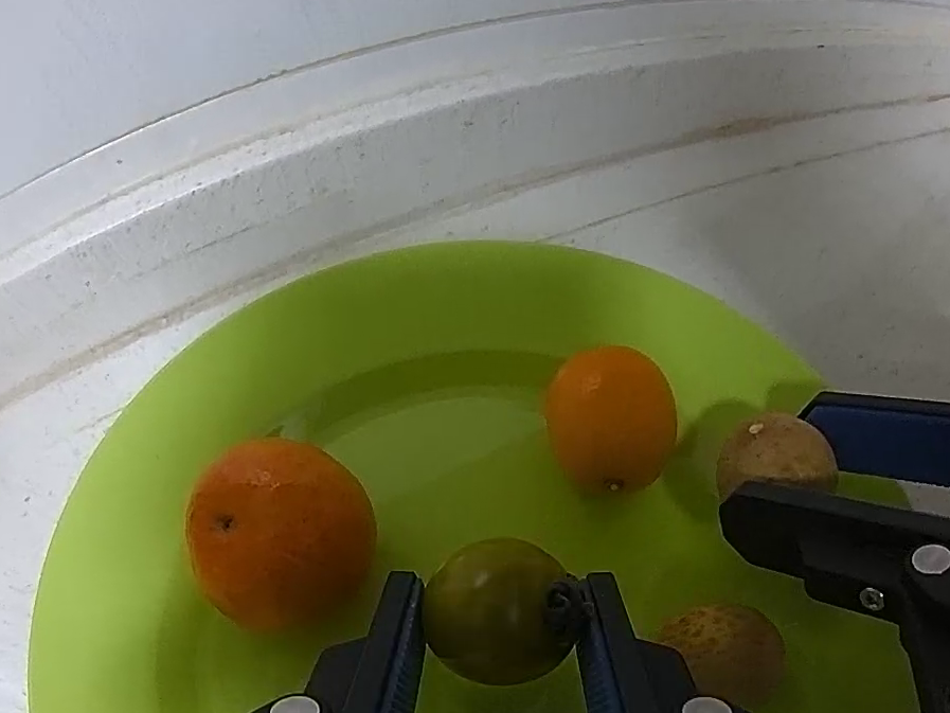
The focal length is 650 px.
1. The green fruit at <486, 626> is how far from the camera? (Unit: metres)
0.103
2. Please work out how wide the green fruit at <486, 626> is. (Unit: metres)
0.021
